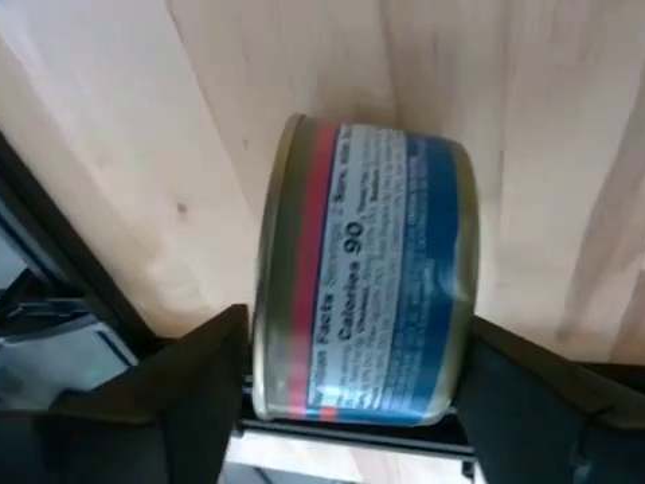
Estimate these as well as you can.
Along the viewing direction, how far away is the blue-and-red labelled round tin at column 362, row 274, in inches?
3.3
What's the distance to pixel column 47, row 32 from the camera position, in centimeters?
14.5
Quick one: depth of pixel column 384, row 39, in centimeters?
12.4
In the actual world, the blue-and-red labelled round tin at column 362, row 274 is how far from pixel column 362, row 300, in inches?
0.2
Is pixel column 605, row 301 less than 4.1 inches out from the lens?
nope
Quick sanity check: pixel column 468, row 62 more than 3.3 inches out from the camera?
yep
